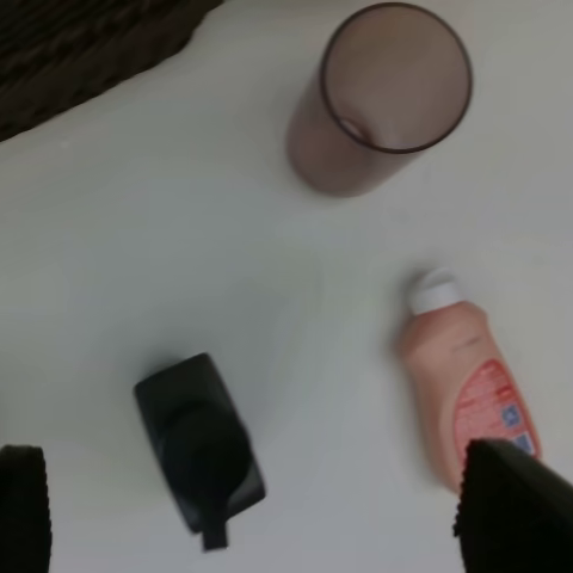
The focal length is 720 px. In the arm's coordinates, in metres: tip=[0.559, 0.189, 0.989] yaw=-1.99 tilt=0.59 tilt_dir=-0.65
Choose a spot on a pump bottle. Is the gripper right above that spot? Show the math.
Pump bottle: pixel (199, 448)
Spot straight below the gripper: (189, 443)
Error right in the picture ≈ 0.004 m
Error up in the picture ≈ -0.002 m
Picture right, in the arm's axes = (cos(yaw), sin(yaw)) = (cos(-1.99), sin(-1.99)) = (-0.407, -0.913)
Picture up, in the arm's axes = (-sin(yaw), cos(yaw)) = (0.913, -0.407)
Move = error right · picture right + error up · picture up = 0.004 · (-0.407, -0.913) + (-0.002) · (0.913, -0.407) = (-0.003, -0.003) m
Goal = tip + move = (0.559, 0.189) + (-0.003, -0.003) = (0.556, 0.186) m
Length of the move = √((-0.003)² + (-0.003)²) = 0.004 m
Lined up (within 0.02 m)? 0.004 < 0.02, so yes
